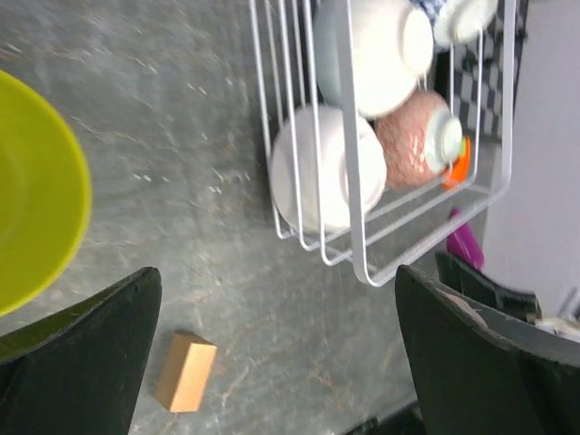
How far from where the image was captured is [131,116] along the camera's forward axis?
260 mm

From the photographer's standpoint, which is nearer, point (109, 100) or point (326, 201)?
point (109, 100)

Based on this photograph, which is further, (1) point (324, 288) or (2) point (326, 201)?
(1) point (324, 288)

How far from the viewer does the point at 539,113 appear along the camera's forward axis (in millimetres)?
766

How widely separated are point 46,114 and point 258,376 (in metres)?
0.288

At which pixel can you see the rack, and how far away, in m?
[352, 163], 0.255 m

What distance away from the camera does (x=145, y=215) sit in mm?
275

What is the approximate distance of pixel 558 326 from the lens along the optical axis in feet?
1.538

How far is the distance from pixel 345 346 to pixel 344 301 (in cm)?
5.8

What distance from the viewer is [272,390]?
393mm

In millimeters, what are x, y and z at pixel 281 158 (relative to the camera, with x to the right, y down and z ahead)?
(-7, -45, 311)

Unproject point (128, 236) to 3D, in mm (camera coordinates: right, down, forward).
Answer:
(-108, 13, 269)

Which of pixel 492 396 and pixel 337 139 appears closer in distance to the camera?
pixel 492 396

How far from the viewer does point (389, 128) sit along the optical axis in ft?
1.371

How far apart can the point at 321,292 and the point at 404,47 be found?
0.814 ft

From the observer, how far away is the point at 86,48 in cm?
23.6

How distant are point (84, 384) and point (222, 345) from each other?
261 mm

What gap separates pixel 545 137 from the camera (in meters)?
0.758
